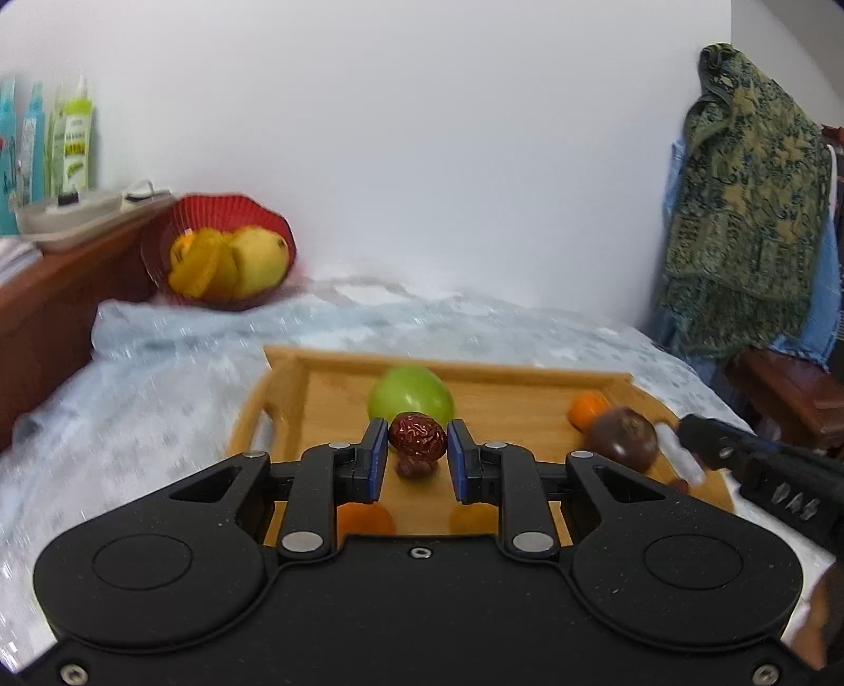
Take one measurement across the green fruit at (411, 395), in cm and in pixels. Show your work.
Physical size ≈ 5.6 cm
Edge pixels: (370, 391), (452, 399)
Size in pixels = √((452 − 370)² + (399 − 391)²) = 82 px
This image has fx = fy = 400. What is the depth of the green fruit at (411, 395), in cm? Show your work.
Distance from the camera = focal length × physical size ÷ size in pixels = 400 × 5.6 ÷ 82 = 27.3 cm
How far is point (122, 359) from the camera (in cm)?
30.6
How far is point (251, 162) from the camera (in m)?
0.560
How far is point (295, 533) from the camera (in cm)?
6.2
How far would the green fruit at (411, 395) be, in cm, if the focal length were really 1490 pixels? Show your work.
Distance from the camera = focal length × physical size ÷ size in pixels = 1490 × 5.6 ÷ 82 = 101.8 cm
